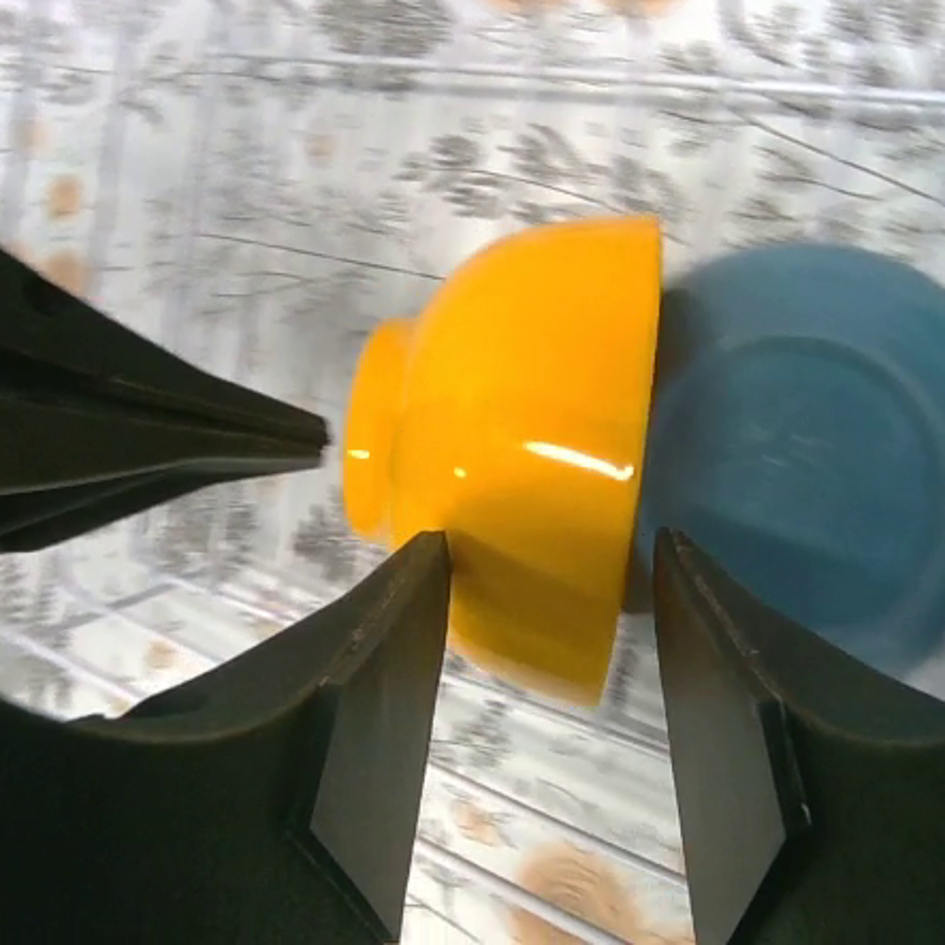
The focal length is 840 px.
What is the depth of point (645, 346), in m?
0.142
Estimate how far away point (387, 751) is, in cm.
9.6
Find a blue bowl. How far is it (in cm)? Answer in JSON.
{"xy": [828, 399], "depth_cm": 20.1}
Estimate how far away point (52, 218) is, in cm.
37.3
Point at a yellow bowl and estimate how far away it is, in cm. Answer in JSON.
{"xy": [498, 406], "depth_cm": 14.7}
